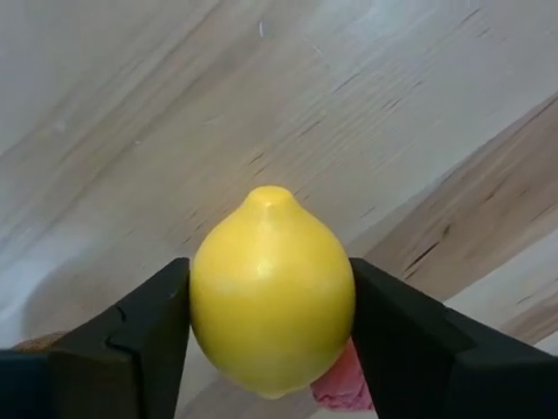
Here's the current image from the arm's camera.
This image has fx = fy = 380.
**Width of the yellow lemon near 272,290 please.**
Around 1.8 inches across.

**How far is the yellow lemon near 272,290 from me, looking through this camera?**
Its depth is about 3.3 inches.

